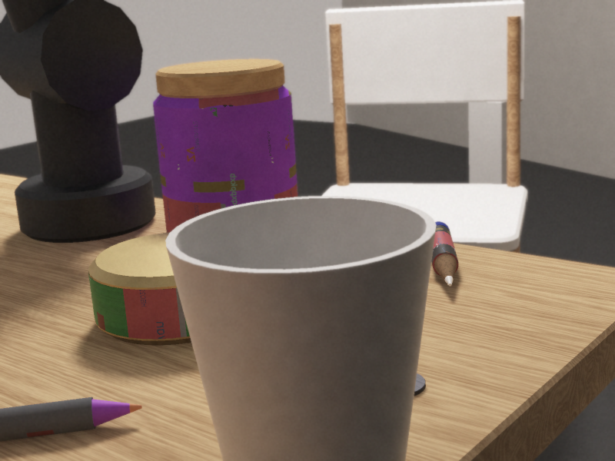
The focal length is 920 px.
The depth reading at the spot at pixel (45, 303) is 51.2 centimetres.
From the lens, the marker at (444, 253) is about 51.0 centimetres away.
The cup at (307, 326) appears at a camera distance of 26.4 centimetres.
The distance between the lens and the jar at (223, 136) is 55.1 centimetres.
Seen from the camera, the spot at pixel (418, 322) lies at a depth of 28.9 centimetres.
